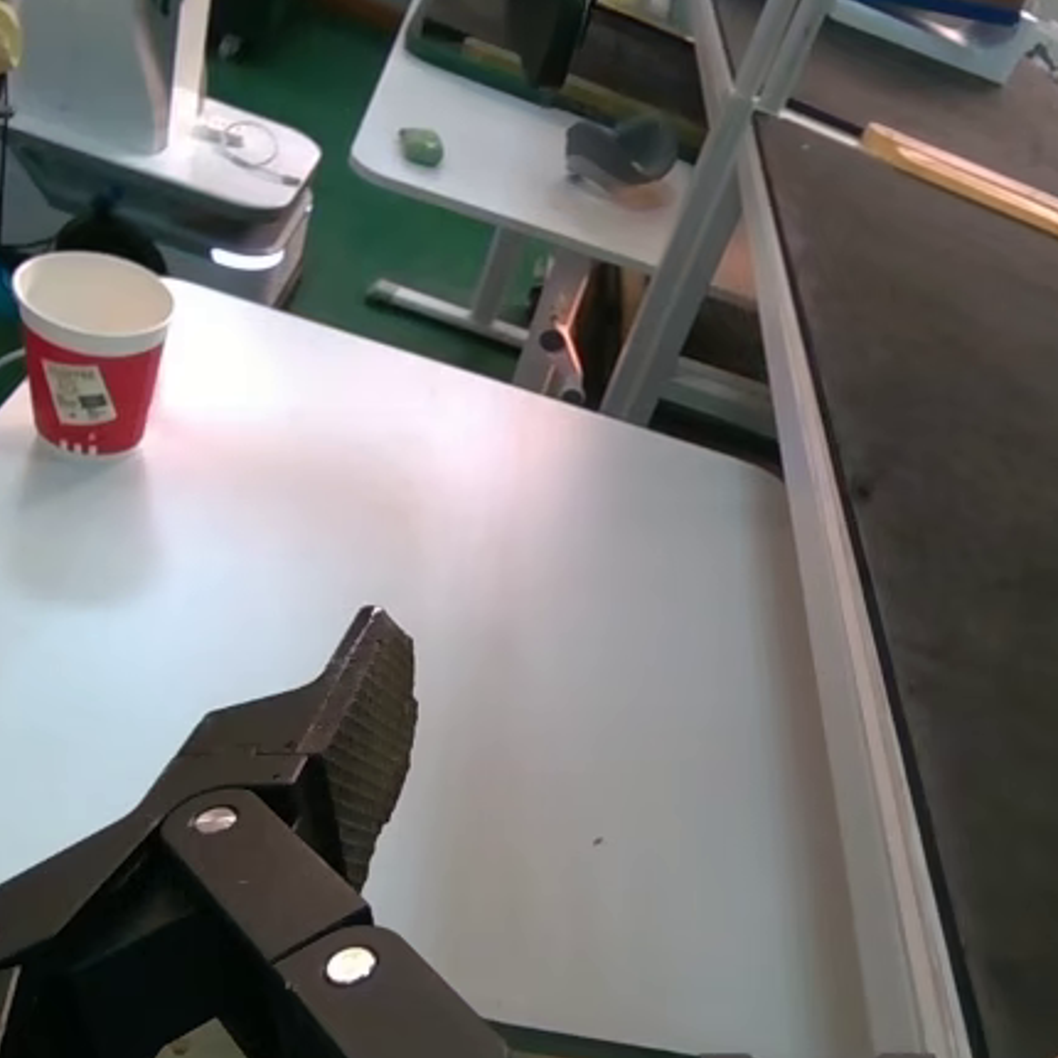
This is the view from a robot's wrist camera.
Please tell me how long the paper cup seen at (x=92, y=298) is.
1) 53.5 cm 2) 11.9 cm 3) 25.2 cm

2

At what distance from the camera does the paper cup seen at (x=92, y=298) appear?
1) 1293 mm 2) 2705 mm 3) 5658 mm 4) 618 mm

4

